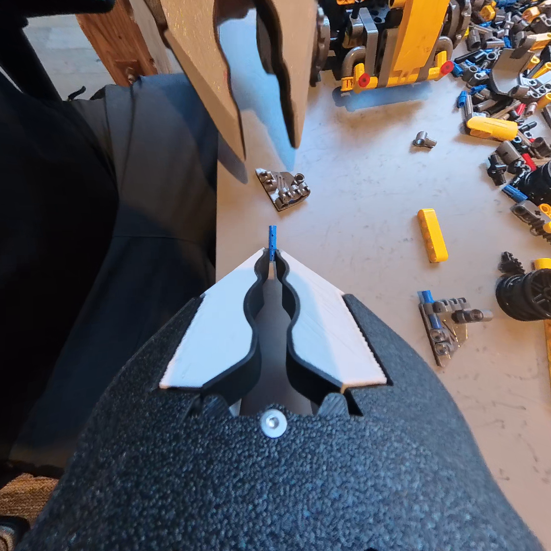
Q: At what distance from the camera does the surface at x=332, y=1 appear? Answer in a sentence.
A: The camera is separated from the surface at x=332, y=1 by 18.8 centimetres.
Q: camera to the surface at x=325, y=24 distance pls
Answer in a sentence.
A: The surface at x=325, y=24 lies at roughly 16.7 centimetres from the camera.
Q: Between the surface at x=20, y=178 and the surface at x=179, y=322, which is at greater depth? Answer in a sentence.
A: Seen from the camera, of the surface at x=20, y=178 and the surface at x=179, y=322 the further one is the surface at x=20, y=178.
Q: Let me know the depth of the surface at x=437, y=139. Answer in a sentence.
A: In camera coordinates, the surface at x=437, y=139 has a depth of 18.8 centimetres.
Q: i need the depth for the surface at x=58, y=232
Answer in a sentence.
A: Seen from the camera, the surface at x=58, y=232 lies at a depth of 19.7 centimetres.
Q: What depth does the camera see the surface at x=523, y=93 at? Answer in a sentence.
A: Relative to the camera, the surface at x=523, y=93 sits at a depth of 17.6 centimetres.
